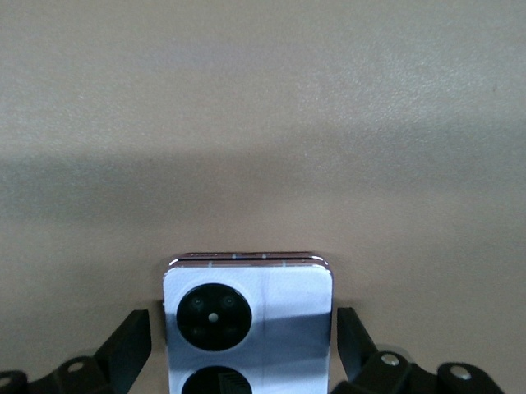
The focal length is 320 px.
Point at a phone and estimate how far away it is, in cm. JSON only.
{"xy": [249, 313], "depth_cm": 13.5}
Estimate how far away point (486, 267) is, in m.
0.153
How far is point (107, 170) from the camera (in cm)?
13.8
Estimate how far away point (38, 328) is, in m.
0.150
